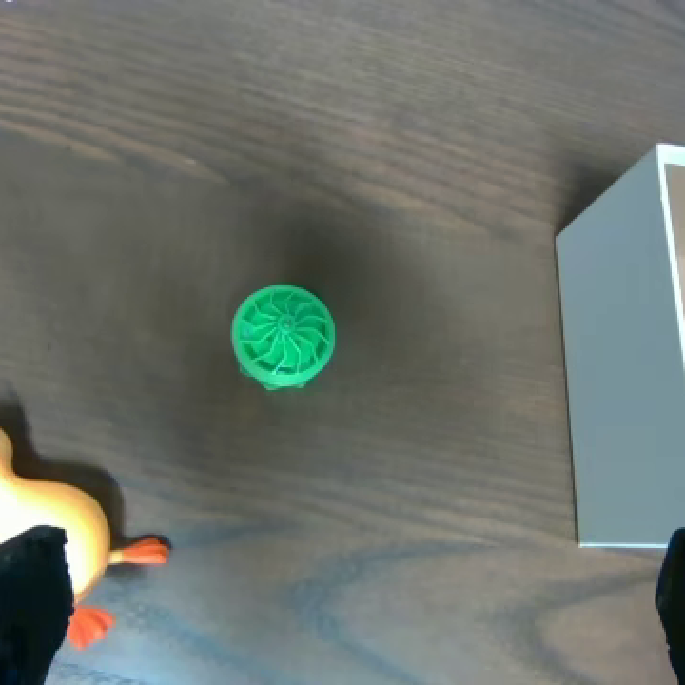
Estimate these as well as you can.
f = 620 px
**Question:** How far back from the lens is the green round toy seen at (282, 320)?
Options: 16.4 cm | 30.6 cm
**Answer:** 30.6 cm

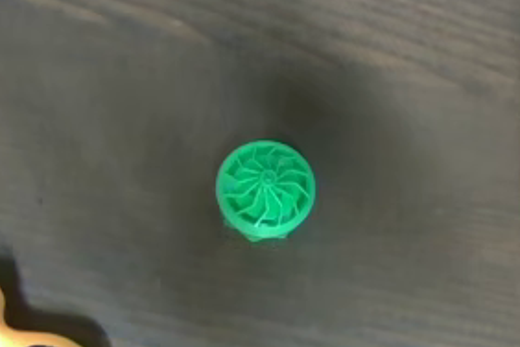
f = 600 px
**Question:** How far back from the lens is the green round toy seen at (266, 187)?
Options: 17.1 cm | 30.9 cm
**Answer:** 30.9 cm

